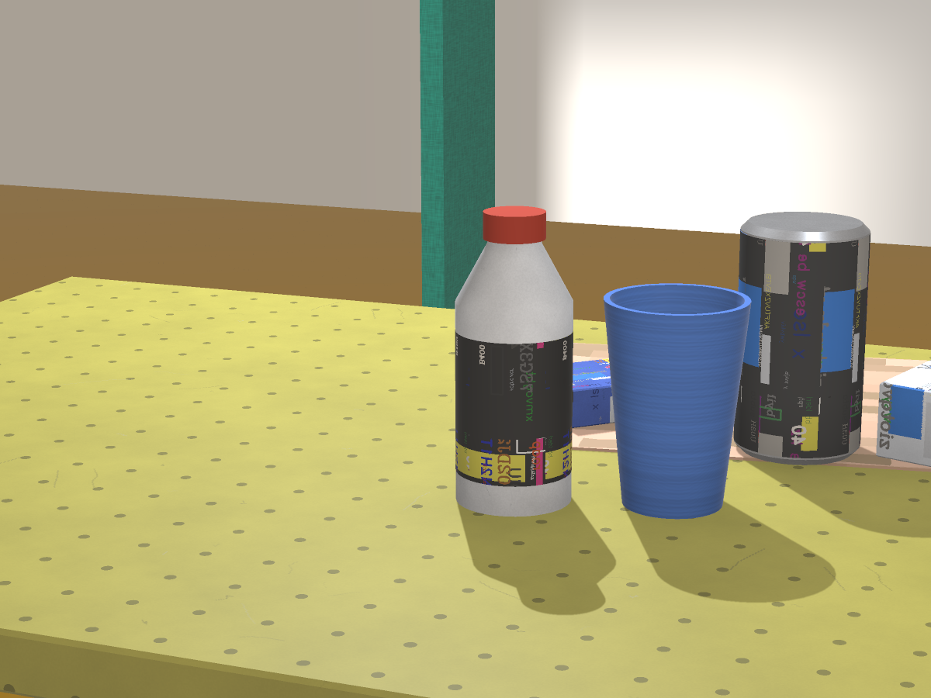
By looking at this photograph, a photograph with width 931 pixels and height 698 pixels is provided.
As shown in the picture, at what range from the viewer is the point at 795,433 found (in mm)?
994

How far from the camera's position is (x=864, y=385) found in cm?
115.2

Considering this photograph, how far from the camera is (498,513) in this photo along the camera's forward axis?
0.930 metres

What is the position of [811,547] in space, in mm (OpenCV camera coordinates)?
(157, 91, 886)

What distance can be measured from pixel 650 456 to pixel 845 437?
13.7 centimetres

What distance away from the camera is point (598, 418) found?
1.072 metres

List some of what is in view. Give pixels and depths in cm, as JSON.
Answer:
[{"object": "can", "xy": [803, 336], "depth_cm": 98.1}]

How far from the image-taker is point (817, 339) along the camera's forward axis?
981 millimetres

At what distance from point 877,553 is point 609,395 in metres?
0.230

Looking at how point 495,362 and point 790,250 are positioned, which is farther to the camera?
point 790,250

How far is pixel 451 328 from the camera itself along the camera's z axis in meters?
1.303

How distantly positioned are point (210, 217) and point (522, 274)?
16.902 feet

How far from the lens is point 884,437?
3.316 feet

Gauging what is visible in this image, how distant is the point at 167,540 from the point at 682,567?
237mm

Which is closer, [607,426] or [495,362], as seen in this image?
[495,362]

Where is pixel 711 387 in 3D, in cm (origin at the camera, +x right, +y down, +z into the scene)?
(11.4, 1.8, 90.6)

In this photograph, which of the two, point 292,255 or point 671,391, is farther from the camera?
point 292,255

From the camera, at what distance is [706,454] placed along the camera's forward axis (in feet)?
3.009
